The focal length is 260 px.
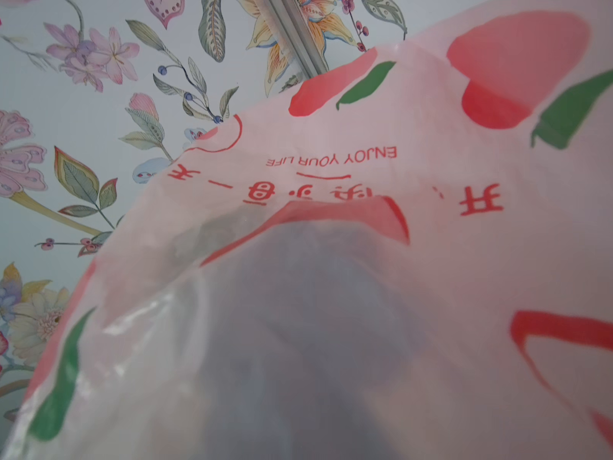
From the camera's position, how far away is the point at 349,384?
7.5 centimetres

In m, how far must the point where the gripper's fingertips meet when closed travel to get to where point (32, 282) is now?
0.51

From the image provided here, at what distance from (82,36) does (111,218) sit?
242 mm

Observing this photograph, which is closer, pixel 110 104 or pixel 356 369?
pixel 356 369

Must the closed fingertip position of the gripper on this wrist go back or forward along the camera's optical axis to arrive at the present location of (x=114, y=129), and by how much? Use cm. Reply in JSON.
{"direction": "forward", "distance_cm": 26.9}

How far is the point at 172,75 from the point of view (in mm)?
382

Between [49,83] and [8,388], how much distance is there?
469 mm

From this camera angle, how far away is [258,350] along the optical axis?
0.09m

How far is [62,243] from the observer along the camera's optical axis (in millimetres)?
382

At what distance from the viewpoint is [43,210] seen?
353mm

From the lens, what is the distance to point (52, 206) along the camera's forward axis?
0.36 metres

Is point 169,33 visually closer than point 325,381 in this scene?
No

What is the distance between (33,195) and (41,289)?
0.481 ft

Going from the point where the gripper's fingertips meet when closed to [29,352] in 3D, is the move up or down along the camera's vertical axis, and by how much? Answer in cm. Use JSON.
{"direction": "down", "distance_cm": 14.6}

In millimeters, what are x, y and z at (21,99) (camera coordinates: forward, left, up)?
(297, 360, 154)

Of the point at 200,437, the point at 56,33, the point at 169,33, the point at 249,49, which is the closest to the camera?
the point at 200,437

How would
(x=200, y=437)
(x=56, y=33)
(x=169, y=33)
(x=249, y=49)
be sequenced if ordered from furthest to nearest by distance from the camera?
(x=249, y=49) → (x=169, y=33) → (x=56, y=33) → (x=200, y=437)

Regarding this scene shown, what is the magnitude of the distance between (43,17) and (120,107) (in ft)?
0.37

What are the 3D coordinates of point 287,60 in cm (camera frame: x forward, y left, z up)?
(47.8, 3.8, 30.4)

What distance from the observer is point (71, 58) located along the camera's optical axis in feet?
1.01

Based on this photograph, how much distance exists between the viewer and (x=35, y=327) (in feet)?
1.33

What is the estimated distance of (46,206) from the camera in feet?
1.16

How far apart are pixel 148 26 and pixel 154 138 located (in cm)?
14.5

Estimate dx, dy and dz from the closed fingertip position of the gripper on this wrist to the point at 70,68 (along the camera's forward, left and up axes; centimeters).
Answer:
(21.6, 30.5, 24.5)

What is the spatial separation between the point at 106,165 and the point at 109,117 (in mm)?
68

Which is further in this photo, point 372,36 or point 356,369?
point 372,36

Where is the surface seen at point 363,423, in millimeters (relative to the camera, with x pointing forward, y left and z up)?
(64, -13, -43)
